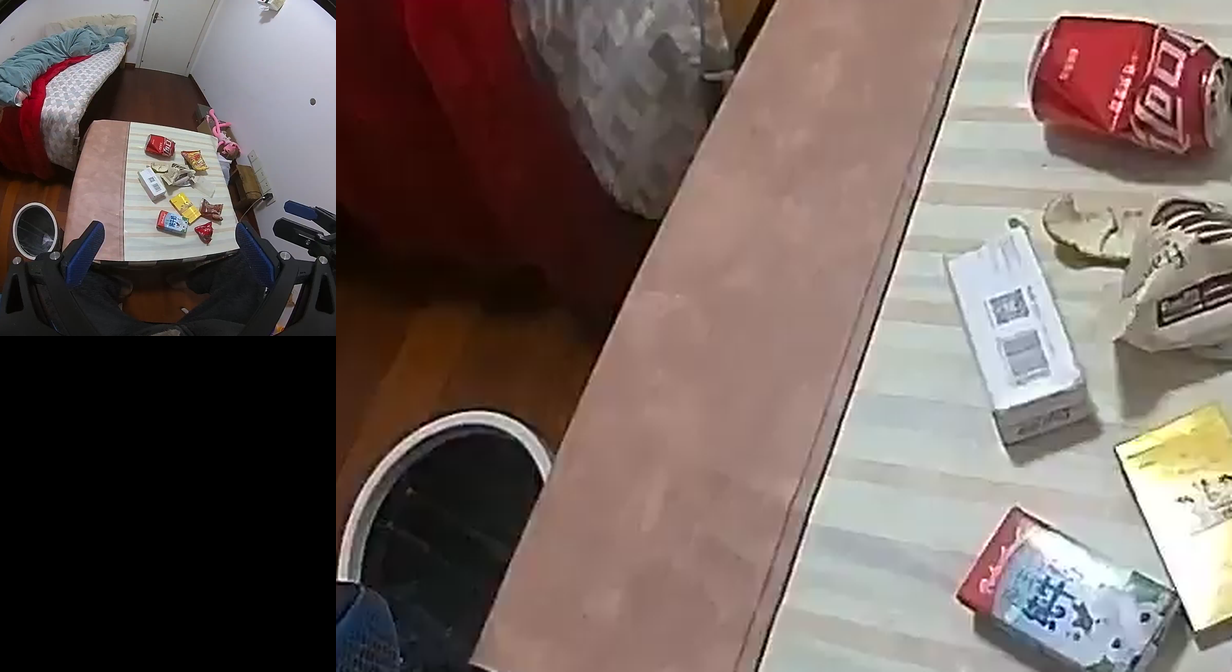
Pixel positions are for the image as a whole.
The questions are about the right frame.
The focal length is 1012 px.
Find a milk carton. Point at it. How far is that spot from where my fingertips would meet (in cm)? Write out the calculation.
Where the fingertips would meet: pixel (826, 583), depth ≈ 12.9 cm
Milk carton: pixel (1068, 600), depth ≈ 39.3 cm
Forward = object depth - fingertip depth = 39.3 - 12.9 = 26.4 cm
Right of the fingertips ≈ 10.1 cm
Down from the fingertips ≈ 8.4 cm
Distance = sqrt(forward^2 + right^2 + down^2) = sqrt(26.4^2 + 10.1^2 + 8.4^2) = 29.5 cm
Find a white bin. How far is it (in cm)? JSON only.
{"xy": [441, 518], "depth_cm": 89.3}
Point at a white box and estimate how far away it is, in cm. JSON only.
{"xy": [1018, 347], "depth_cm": 46.7}
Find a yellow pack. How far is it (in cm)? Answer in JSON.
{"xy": [1207, 518], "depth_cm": 40.9}
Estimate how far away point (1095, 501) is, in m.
0.446
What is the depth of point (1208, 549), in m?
0.402
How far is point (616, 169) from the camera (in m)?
0.958
